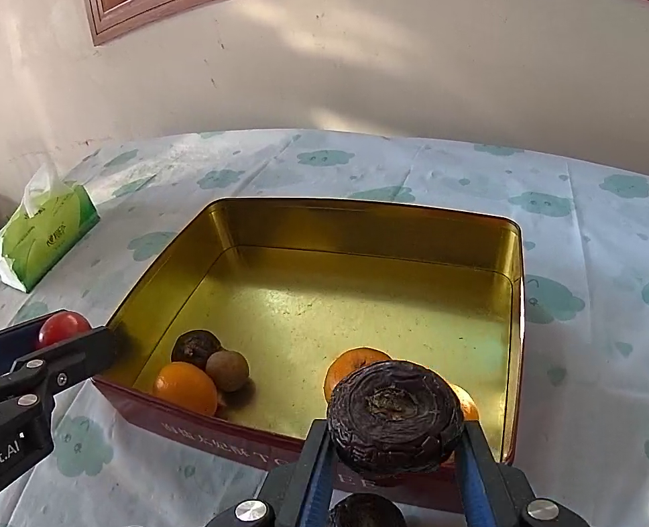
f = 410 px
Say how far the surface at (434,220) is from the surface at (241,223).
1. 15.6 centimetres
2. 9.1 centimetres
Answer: 1
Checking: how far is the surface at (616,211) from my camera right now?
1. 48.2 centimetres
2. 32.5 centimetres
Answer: 2
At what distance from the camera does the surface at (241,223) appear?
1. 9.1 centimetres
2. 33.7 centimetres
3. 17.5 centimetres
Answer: 2
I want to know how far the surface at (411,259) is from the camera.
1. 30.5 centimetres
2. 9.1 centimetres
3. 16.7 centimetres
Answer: 1
